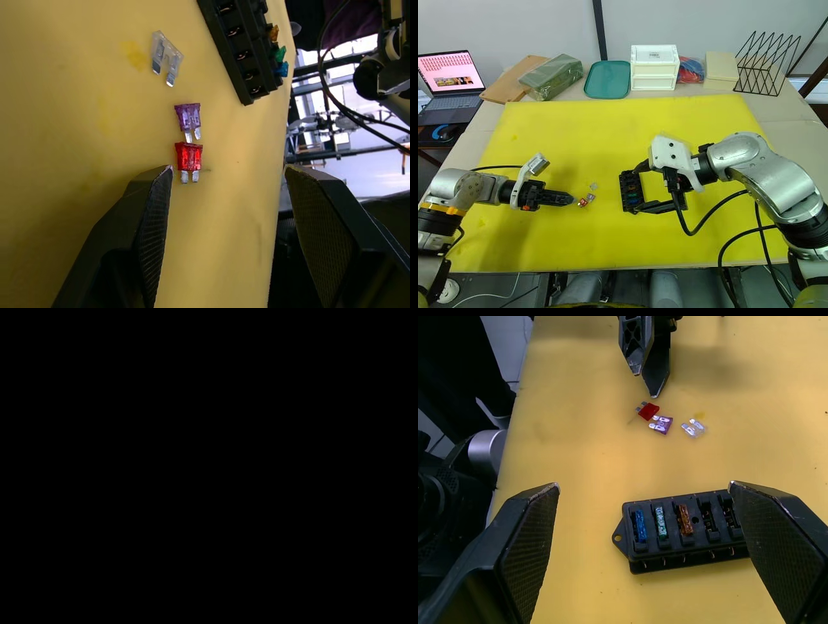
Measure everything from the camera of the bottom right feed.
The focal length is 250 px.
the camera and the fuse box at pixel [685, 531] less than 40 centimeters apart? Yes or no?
yes

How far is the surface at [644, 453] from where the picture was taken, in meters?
0.22 meters

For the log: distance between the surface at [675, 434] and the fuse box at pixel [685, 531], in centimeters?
10 centimeters

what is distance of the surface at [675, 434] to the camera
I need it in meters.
0.23 meters

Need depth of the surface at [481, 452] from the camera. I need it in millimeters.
356 millimeters

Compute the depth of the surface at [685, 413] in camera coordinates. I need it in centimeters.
24 centimeters

